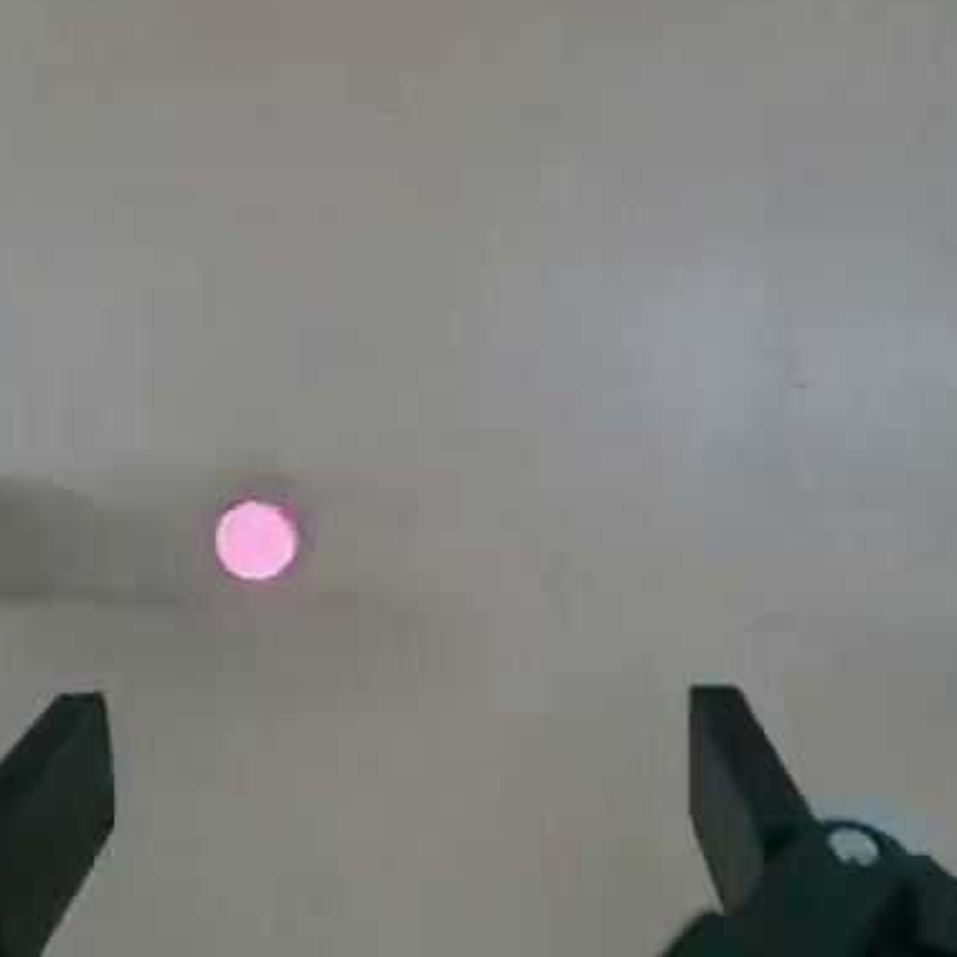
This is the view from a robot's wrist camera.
Measure the sideways offset of the pink cap @ (260, 539) from the jaws. Answer in mm. -> 97 to the left
Would the hand remain short of the pink cap @ (260, 539) following a 600 millimeters forward move along its axis? -> no
